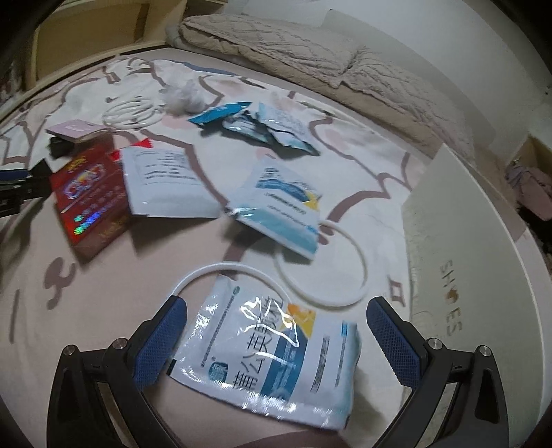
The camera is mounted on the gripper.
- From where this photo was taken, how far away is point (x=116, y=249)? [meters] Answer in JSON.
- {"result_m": 0.110}
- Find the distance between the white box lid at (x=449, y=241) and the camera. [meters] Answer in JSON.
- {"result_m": 0.139}
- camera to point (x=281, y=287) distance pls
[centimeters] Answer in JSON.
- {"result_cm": 13.5}
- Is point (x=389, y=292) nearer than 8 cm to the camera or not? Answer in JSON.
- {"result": false}
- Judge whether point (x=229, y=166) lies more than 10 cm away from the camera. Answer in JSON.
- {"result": true}
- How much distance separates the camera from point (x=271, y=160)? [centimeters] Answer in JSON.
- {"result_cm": 19.9}
